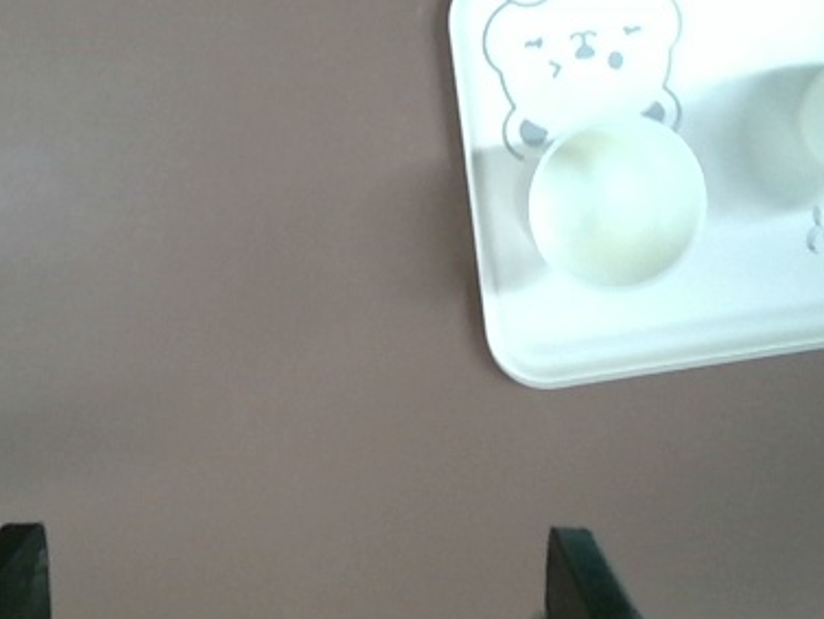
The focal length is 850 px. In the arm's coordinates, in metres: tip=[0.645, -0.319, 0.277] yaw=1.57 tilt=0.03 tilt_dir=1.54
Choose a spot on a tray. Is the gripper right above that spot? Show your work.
Tray: pixel (693, 337)
Going straight down, the gripper lands at: (316, 322)
Gap right in the image ~ 0.201 m
Gap up in the image ~ -0.013 m
Image right, in the arm's axes = (cos(yaw), sin(yaw)) = (cos(1.57), sin(1.57)) = (0.001, 1.000)
Image up, in the arm's axes = (-sin(yaw), cos(yaw)) = (-1.000, 0.001)
Move = gap right * image right + gap up * image up = 0.201 * (0.001, 1.000) + (-0.013) * (-1.000, 0.001) = (0.013, 0.201) m
New position = tip + move = (0.645, -0.319) + (0.013, 0.201) = (0.658, -0.118) m
Length of the move = sqrt(0.013**2 + 0.201**2) = 0.201 m
Lined up (within 0.02 m)? 0.201 >= 0.02, so no
